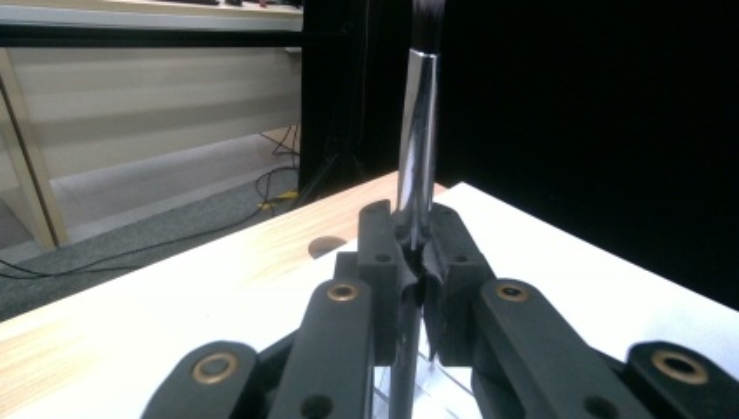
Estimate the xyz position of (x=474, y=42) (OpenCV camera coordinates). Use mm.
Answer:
(324, -503, 1140)

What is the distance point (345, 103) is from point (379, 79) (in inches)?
6.03

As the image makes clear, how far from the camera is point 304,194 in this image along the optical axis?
156.3 centimetres

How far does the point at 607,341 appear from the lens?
1.100ft

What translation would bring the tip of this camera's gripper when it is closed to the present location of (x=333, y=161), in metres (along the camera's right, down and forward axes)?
(-0.150, -0.197, 1.420)

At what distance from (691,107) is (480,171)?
55.6cm

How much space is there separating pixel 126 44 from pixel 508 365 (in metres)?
0.957

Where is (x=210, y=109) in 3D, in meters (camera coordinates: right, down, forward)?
(-0.607, -0.382, 1.443)

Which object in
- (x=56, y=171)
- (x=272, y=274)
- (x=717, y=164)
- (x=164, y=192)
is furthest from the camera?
(x=164, y=192)

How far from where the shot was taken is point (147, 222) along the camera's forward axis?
1.469 meters

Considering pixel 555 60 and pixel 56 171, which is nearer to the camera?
pixel 555 60

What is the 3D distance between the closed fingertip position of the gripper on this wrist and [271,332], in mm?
208

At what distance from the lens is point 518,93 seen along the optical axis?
1.102 metres

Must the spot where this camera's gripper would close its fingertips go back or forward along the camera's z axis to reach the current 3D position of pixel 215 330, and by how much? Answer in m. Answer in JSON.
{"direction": "forward", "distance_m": 0.166}

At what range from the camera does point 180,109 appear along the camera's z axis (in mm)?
1353

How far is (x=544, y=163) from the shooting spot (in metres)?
1.118

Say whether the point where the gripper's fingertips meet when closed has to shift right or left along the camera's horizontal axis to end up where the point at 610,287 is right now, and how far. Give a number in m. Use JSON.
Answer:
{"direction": "right", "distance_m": 0.251}

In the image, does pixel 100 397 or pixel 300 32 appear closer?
pixel 100 397

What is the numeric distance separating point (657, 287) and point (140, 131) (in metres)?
1.440

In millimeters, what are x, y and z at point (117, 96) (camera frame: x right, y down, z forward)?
(-790, -352, 1179)

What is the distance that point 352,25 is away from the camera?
1.262 metres

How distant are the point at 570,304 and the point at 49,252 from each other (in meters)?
1.527

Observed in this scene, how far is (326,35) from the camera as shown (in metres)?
1.170

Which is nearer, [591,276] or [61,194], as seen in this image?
[591,276]

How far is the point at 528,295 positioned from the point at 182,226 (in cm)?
161.3

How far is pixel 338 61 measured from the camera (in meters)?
1.308

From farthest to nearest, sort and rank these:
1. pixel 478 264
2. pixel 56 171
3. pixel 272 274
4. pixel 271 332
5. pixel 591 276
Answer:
1. pixel 56 171
2. pixel 591 276
3. pixel 272 274
4. pixel 271 332
5. pixel 478 264
